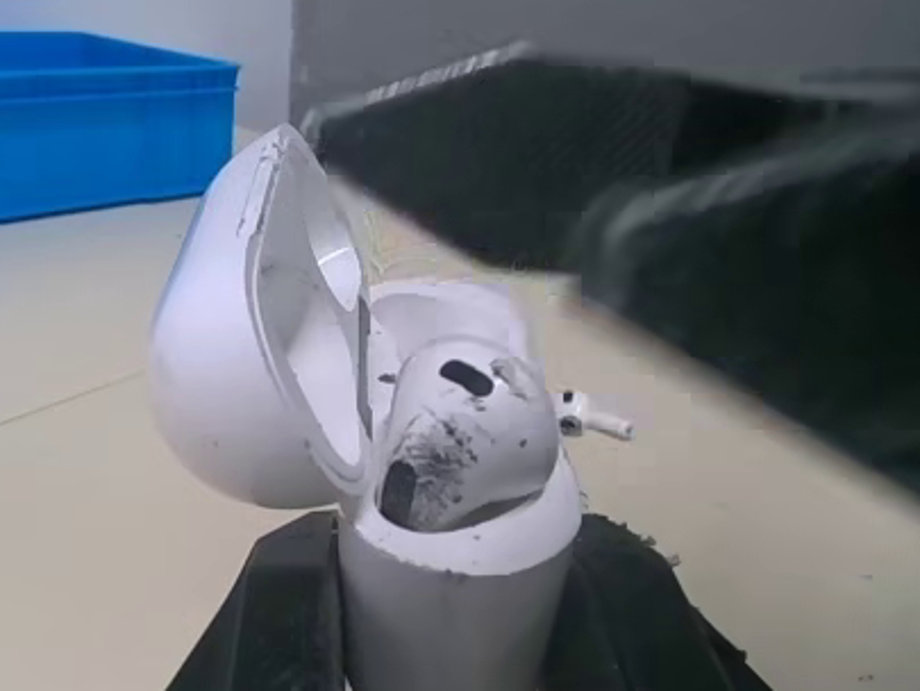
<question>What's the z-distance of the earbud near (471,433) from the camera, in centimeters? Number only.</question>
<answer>6.8</answer>
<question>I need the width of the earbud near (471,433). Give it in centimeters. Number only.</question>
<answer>1.4</answer>
